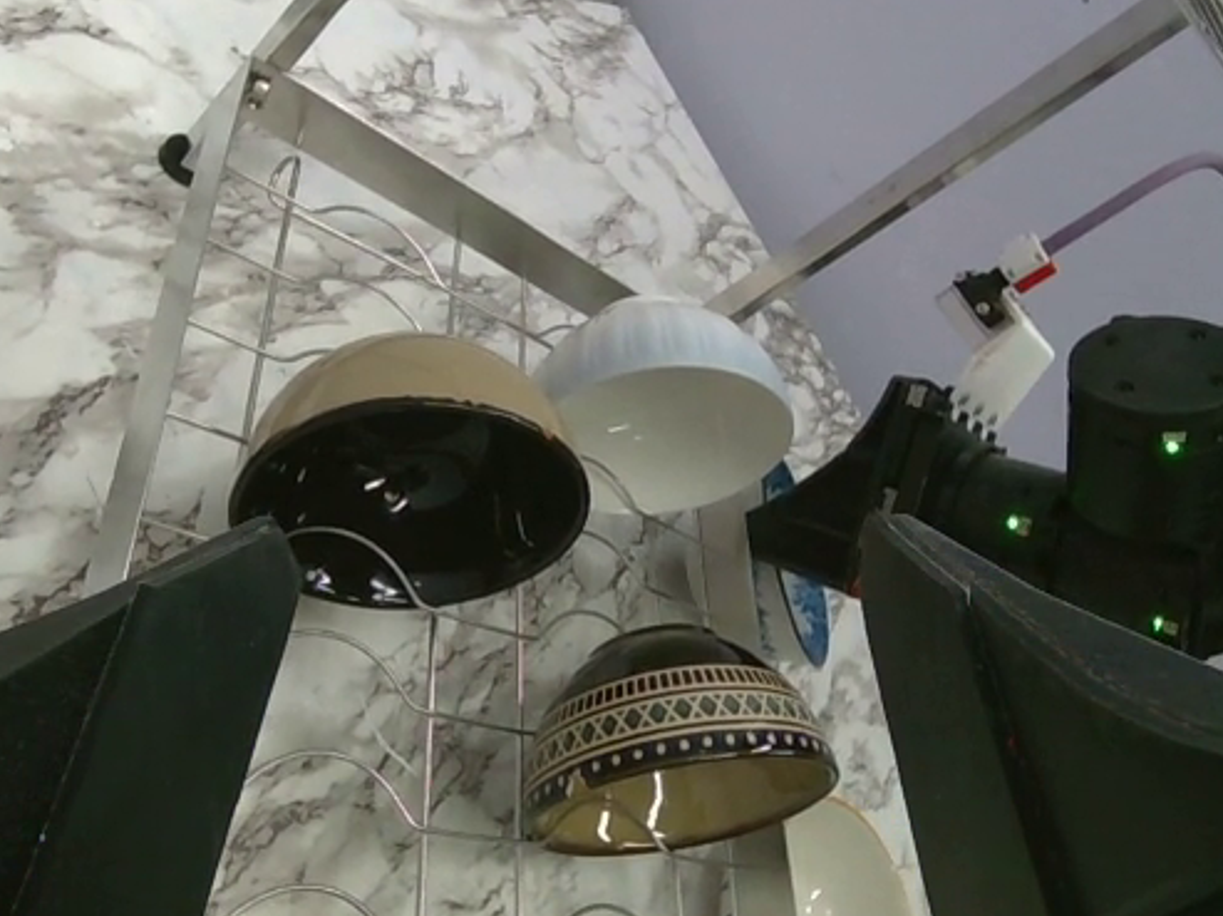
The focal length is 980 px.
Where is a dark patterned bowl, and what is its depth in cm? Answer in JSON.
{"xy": [675, 738], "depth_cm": 30.2}
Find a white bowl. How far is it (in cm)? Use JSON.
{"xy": [671, 400], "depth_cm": 39.2}
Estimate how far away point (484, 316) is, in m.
0.52
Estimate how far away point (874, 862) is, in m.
0.49
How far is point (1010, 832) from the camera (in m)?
0.09
